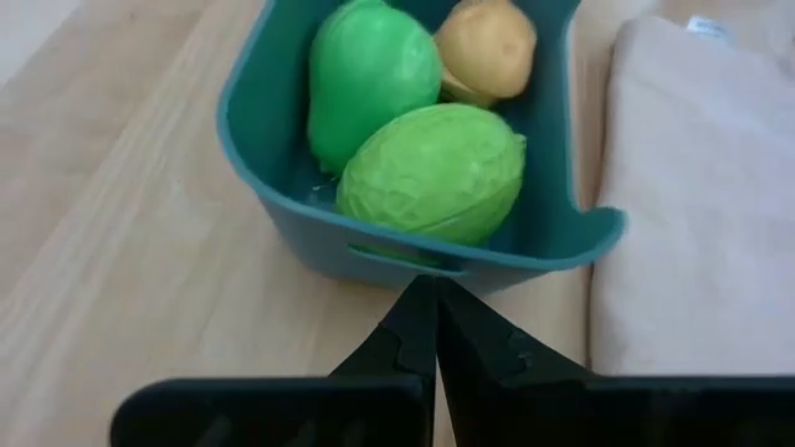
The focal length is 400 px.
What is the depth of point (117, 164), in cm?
14.7
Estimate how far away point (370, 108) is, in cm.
13.2
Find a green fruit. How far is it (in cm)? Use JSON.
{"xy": [374, 56], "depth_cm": 12.9}
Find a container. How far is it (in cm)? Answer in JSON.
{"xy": [550, 237], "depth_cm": 12.8}
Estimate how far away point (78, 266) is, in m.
0.128
